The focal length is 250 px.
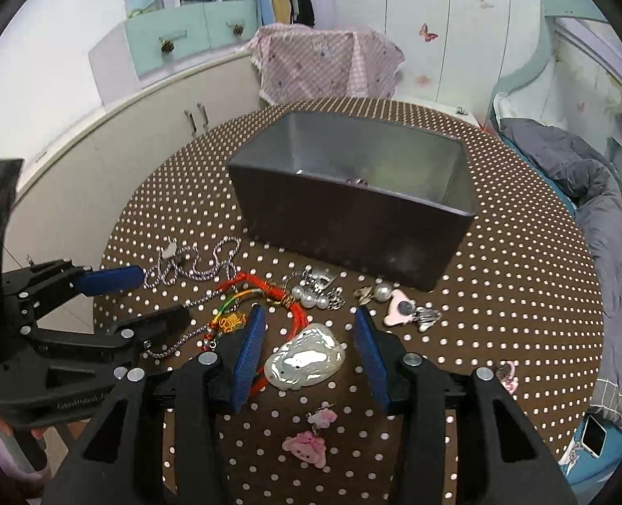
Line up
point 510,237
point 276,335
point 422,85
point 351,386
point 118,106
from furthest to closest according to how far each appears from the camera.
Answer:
point 422,85
point 118,106
point 510,237
point 276,335
point 351,386

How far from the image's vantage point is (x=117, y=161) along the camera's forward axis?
1.704ft

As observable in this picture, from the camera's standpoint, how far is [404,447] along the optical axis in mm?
43

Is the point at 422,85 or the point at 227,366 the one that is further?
the point at 422,85

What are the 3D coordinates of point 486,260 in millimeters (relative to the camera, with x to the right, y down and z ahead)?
(137, 7, 161)

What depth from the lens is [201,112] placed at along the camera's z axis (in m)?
0.745

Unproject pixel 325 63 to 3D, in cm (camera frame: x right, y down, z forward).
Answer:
(6.1, -78.3, 82.1)

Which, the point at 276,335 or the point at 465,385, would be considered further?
the point at 276,335

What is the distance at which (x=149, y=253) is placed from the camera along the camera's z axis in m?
0.183

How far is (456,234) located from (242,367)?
0.112m

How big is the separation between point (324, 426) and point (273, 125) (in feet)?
0.648

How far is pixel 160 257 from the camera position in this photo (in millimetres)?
178

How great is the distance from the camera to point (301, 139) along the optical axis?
205 millimetres

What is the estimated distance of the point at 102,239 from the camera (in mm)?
550

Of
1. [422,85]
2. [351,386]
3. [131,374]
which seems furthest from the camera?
[422,85]

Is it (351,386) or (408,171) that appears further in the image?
(408,171)

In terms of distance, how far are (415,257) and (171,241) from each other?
0.613 feet

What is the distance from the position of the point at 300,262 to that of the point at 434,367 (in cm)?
11.7

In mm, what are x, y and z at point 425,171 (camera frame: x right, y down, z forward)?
(93, -65, 181)

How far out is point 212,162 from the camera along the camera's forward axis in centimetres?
26.7

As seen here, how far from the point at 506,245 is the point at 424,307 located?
0.108m

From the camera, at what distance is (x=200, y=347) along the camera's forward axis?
0.134m

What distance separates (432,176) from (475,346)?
0.437 ft
